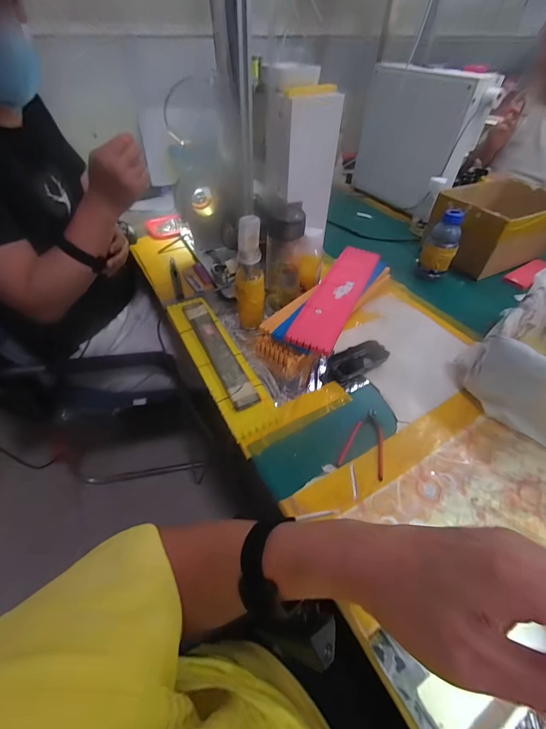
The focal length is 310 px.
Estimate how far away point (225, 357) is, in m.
0.573
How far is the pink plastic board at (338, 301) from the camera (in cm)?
62.0
